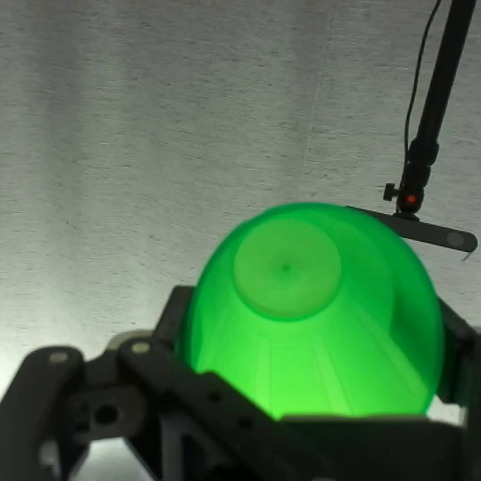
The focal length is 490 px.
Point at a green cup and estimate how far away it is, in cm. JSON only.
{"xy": [312, 326], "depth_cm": 16.0}
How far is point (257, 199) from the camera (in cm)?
96.4
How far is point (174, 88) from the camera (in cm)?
94.7
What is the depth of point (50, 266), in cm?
112.0
